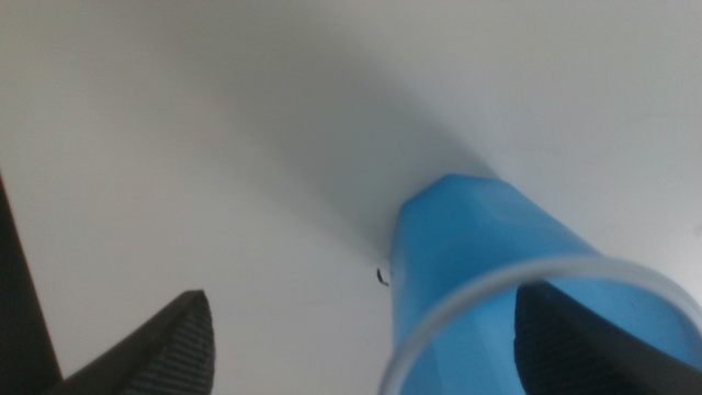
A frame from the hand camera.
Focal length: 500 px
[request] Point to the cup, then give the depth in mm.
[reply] (483,247), 161 millimeters
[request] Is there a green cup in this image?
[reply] No
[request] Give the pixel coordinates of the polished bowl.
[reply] No polished bowl in view, so I can't say.
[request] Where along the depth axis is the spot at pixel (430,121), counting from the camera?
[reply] Roughly 158 millimeters from the viewpoint.
